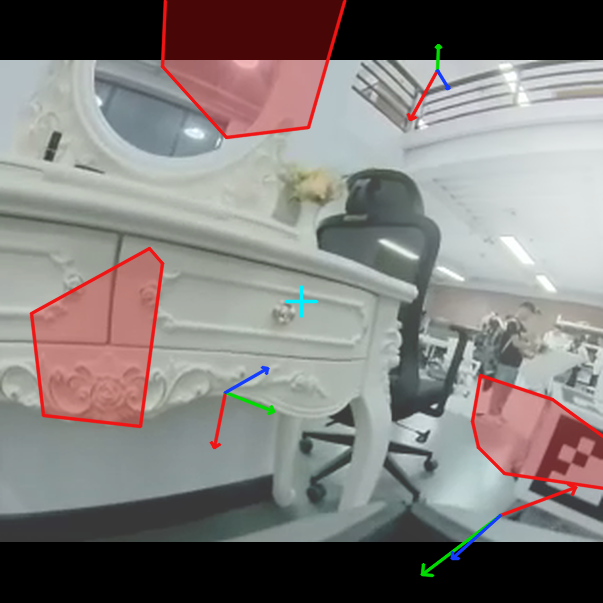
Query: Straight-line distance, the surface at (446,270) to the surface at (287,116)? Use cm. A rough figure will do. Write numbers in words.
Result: Four hundred seventy-two centimetres
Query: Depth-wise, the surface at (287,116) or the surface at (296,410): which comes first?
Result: The surface at (296,410)
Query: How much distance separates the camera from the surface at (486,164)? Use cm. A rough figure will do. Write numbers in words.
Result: Two hundred forty centimetres
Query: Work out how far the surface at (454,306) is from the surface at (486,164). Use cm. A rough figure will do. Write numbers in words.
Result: Three hundred eighteen centimetres
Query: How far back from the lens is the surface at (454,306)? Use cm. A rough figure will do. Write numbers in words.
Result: Four hundred ninety-eight centimetres
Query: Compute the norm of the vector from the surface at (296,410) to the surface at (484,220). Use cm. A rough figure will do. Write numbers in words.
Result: Four hundred sixty-two centimetres
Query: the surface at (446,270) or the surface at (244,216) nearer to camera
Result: The surface at (244,216)
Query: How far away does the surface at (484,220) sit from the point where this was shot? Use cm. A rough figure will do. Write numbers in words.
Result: Three hundred eighty-six centimetres
